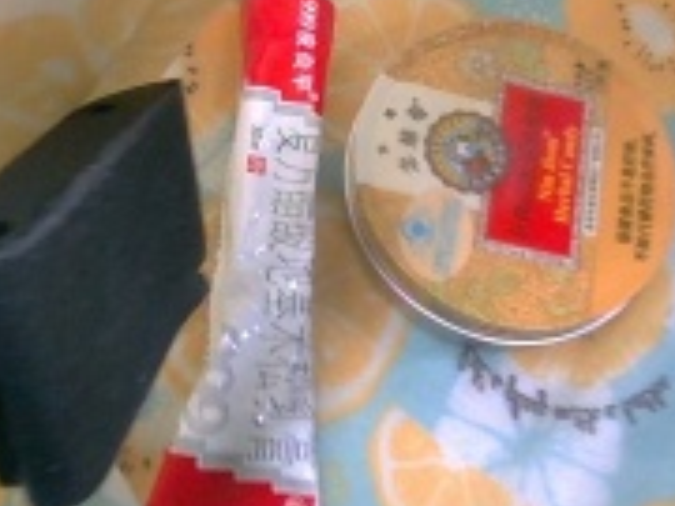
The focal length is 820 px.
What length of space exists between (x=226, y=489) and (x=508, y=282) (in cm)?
6.4

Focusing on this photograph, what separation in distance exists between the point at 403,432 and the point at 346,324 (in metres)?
0.025

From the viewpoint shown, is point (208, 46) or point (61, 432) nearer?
point (61, 432)

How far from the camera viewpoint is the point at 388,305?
0.576 feet

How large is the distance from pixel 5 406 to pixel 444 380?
10.9cm

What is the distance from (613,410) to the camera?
0.172 m

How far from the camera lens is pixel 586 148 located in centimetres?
16.7

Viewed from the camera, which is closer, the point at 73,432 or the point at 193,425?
the point at 73,432

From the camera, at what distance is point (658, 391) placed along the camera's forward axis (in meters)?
0.174

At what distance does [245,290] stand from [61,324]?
8.0 centimetres

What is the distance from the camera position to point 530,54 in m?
0.173

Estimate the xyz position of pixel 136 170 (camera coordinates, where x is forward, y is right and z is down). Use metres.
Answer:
(0.089, -0.021, -0.009)

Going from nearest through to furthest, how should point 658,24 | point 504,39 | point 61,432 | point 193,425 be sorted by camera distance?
point 61,432 < point 193,425 < point 504,39 < point 658,24

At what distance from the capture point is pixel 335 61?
0.191m

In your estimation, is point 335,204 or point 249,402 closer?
point 249,402

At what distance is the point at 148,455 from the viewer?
0.514 feet

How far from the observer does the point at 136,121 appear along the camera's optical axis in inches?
3.60

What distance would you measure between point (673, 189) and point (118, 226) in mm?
123

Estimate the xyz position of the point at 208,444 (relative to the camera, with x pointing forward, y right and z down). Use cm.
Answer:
(15.1, -2.2, 3.4)

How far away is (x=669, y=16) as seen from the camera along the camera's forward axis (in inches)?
8.13

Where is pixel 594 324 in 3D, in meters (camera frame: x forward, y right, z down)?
(0.160, 0.052, 0.014)

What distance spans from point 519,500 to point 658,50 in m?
0.120

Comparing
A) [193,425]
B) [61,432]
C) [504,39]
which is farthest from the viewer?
[504,39]
